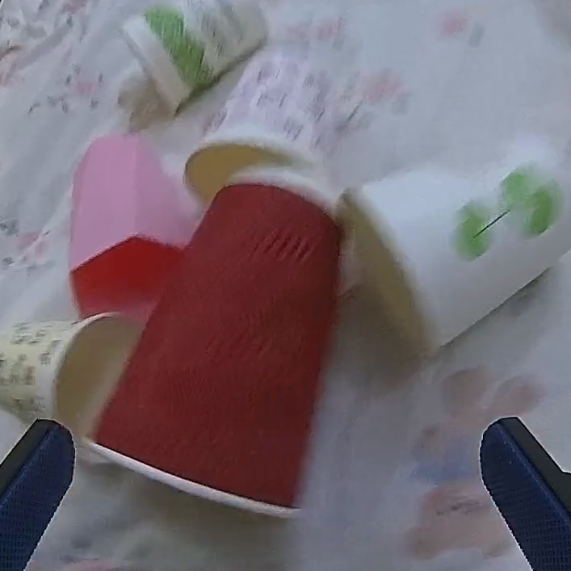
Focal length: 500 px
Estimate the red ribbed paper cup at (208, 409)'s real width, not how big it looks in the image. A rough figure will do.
about 7 cm
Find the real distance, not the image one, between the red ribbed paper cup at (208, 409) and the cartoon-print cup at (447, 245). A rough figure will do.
about 9 cm
